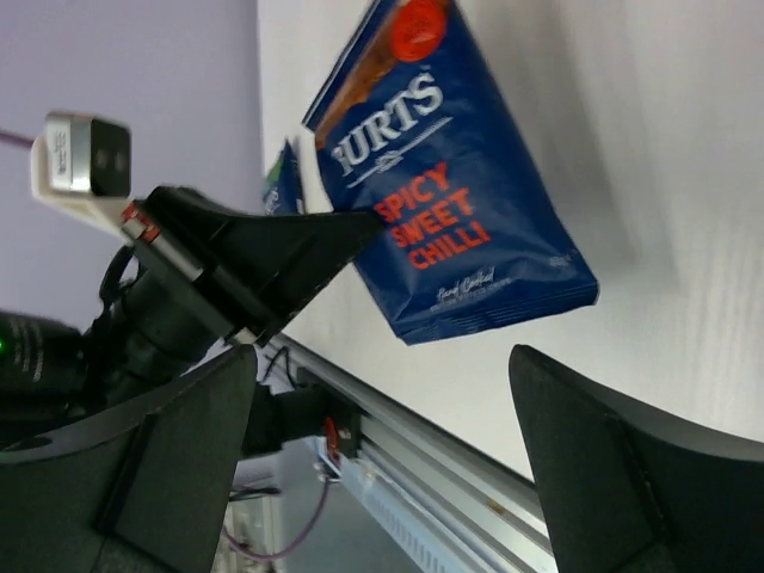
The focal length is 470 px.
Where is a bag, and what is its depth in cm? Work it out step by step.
Pixel: (420, 146)
Edge pixels: (354, 33), (502, 325)
Size in pixels = sqrt((502 - 354)^2 + (325 - 33)^2) = 327 px
Real size ≈ 17.4 cm
Depth = focal length * real size / size in pixels = 470 * 17.4 / 327 = 25.0 cm
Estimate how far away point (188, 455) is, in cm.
9.7
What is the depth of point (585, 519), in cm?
9.2
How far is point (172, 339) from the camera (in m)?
0.26
